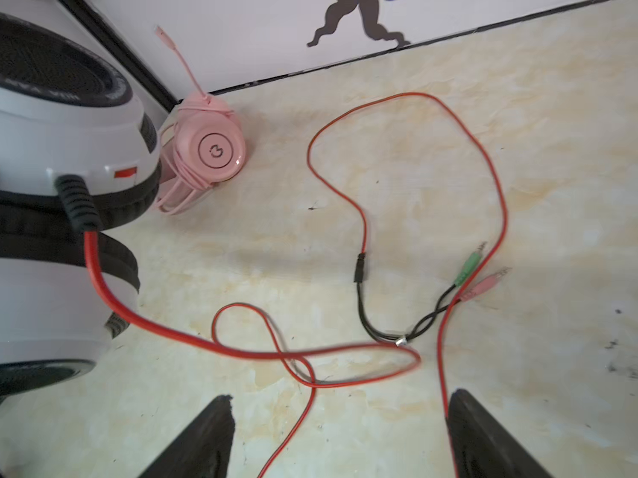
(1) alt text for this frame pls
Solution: A red audio cable and a pink headset on a pale marbled surface, seen from above a gripper.
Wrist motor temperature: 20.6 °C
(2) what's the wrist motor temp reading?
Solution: 20.6 °C
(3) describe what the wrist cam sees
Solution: A pale, marble-patterned surface has a long red cable looped across it, with a black Y-shaped split ending in a green and a pink plug. A large white and black device with a red cable coming out is on the left, with a pink headset behind it. Two dark gripper fingertips show at the bottom edge.
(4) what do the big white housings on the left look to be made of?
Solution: Hard plastic, by the look of it
(5) The pink headset @ (212,146) and the black splitter @ (359,268), which one is more close to the robot fingers?
Solution: Closest is the black splitter.
